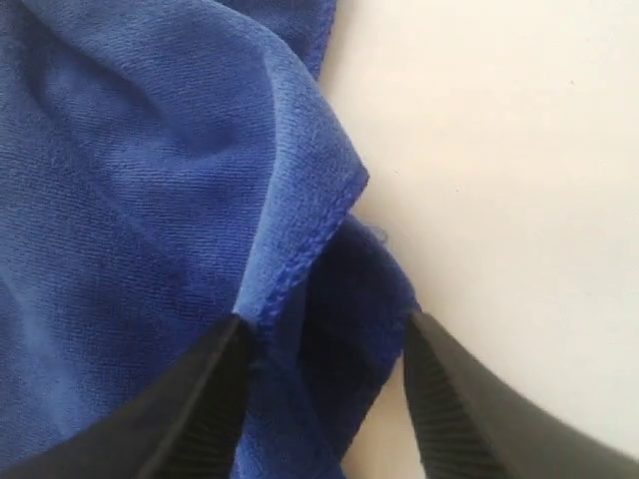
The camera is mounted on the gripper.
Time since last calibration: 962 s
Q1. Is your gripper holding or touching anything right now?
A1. The left finger appears to be against some blue fabric, which also lies between the two fingers.

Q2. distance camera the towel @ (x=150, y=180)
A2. 0.157 meters.

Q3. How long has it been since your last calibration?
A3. 962 seconds

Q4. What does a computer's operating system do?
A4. It manages the computer's hardware and lets other programs run on it.

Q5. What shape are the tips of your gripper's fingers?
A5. Narrow and rounded

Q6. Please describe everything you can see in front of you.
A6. A piece of blue fabric lies in loose folds across the left and middle of the view. It rests on a plain, pale surface that fills the right side. Two dark, blurry gripper fingers reach in from the bottom.

